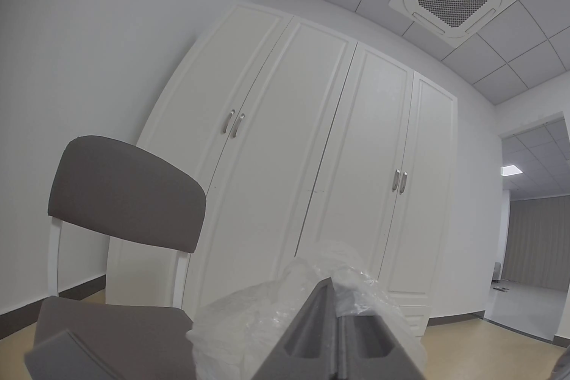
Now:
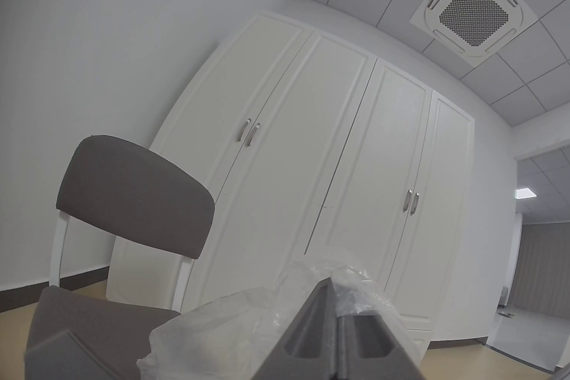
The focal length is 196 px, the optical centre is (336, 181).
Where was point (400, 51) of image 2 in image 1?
[380, 35]
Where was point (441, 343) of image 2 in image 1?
[440, 320]
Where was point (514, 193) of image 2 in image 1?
[500, 170]
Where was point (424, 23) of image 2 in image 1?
[403, 6]
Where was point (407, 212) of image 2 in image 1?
[396, 192]
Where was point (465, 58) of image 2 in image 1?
[446, 40]
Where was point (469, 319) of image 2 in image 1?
[465, 294]
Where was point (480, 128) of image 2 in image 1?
[463, 108]
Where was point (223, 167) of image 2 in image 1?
[211, 160]
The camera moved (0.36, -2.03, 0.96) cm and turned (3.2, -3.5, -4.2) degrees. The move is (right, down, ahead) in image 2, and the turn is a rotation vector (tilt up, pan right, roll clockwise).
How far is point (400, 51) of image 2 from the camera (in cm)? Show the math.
Match in image 1: (380, 35)
Lens distortion: too large to triangulate
Depth by eye ~ 185.9 cm
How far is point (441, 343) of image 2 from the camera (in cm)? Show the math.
Match in image 1: (440, 320)
Lens distortion: too large to triangulate
Depth by eye ~ 140.9 cm
